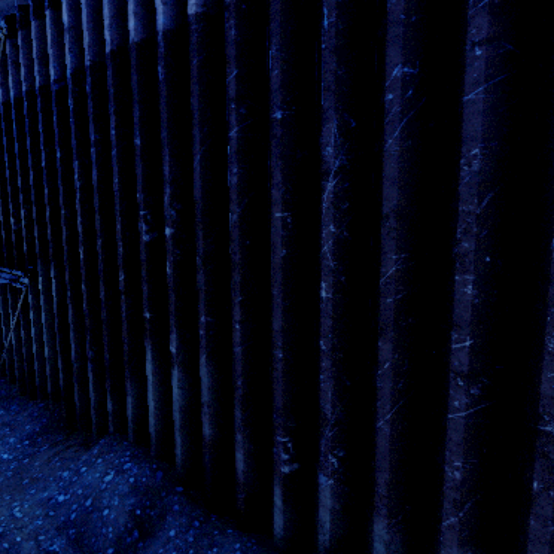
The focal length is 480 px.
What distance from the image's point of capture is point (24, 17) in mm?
6630

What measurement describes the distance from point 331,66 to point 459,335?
2062mm

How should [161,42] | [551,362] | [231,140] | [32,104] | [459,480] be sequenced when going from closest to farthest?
[551,362]
[459,480]
[231,140]
[161,42]
[32,104]

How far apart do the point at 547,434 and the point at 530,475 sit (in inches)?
12.0

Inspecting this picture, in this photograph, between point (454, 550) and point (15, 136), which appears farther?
point (15, 136)

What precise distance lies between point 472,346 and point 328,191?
1.45m

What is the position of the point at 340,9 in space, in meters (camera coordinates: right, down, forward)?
(0.42, -1.89, 3.42)

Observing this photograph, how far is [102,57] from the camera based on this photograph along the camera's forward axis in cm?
555

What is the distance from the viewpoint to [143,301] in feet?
17.9

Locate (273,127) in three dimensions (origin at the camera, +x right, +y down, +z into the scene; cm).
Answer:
(-5, -123, 391)

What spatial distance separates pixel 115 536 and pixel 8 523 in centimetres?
138

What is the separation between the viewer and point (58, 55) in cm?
613

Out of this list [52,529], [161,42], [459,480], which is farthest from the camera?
[52,529]

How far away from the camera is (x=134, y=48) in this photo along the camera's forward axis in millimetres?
4935

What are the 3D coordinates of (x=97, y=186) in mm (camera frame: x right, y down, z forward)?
(-2307, -1157, 5807)

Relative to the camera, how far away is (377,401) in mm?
3645

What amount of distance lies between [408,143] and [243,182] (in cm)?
152

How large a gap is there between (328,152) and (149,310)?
9.58 feet

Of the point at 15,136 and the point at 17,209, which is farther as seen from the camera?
the point at 17,209

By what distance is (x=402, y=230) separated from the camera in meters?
3.37

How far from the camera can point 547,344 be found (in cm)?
290

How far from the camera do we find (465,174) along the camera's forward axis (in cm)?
304
